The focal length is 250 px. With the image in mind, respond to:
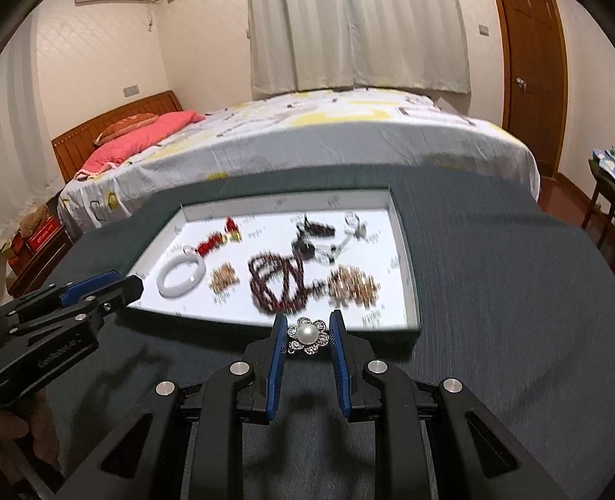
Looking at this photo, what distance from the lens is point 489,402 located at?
4.65 inches

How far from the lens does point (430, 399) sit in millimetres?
62

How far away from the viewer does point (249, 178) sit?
0.544m

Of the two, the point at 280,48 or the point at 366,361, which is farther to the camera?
the point at 280,48

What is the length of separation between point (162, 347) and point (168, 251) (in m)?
0.172

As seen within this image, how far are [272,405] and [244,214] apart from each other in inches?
12.84

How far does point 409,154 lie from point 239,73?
1.869 meters

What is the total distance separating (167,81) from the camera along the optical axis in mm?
1673

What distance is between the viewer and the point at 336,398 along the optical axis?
0.498 ft

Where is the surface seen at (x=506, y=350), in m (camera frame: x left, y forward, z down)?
(-0.167, 0.144, 0.082)

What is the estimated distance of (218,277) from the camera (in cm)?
25.7

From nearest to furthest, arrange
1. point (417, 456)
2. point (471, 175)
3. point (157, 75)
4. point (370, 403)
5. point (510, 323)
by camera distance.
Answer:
point (417, 456) < point (370, 403) < point (510, 323) < point (471, 175) < point (157, 75)

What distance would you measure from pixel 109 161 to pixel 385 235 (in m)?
1.382

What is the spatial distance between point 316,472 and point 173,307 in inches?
8.55

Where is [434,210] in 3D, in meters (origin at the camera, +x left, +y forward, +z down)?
(-0.178, 0.314, -0.057)

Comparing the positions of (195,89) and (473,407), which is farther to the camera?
(195,89)

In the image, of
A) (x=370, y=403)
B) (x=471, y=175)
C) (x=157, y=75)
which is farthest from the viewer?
(x=157, y=75)

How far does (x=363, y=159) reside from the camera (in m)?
0.513

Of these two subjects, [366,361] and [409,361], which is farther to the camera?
[409,361]

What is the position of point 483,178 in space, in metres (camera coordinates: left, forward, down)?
(-0.373, 0.415, -0.157)

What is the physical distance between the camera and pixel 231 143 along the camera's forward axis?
57.6 centimetres

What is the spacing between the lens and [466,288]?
8.03 inches

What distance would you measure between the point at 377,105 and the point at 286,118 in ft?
1.048
